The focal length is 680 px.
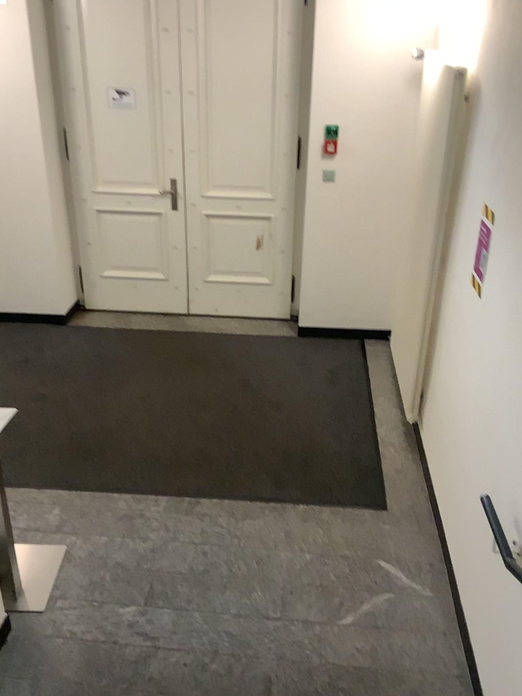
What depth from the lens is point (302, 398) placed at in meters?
4.69

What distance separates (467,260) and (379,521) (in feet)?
4.67

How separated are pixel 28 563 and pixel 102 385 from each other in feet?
5.75

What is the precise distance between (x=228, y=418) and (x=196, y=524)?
3.31 feet

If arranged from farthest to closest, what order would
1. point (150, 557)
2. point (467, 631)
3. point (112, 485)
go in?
point (112, 485), point (150, 557), point (467, 631)

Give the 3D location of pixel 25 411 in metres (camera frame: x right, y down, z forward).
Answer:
(-1.54, 0.41, 4.45)

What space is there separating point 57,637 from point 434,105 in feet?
11.0

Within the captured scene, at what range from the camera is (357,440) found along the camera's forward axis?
4252mm

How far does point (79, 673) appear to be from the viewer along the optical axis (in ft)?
9.12

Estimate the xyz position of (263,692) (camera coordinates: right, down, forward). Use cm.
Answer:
(1, 135, 273)

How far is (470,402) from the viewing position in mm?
3041

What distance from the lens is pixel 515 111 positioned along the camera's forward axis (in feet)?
8.42

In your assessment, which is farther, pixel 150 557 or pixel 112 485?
pixel 112 485

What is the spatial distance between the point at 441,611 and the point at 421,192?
2425 mm

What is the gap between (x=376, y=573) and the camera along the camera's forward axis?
329cm

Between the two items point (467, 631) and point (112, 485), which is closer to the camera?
point (467, 631)

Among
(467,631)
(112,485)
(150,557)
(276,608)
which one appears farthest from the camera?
(112,485)

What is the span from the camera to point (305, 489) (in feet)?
12.6

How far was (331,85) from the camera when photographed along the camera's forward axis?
15.1 feet

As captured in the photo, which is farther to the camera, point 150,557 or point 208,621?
point 150,557

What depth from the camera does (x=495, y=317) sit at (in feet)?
8.76

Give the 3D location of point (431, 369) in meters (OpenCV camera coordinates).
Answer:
(0.98, 0.12, 3.95)

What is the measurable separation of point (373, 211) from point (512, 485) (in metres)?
2.94
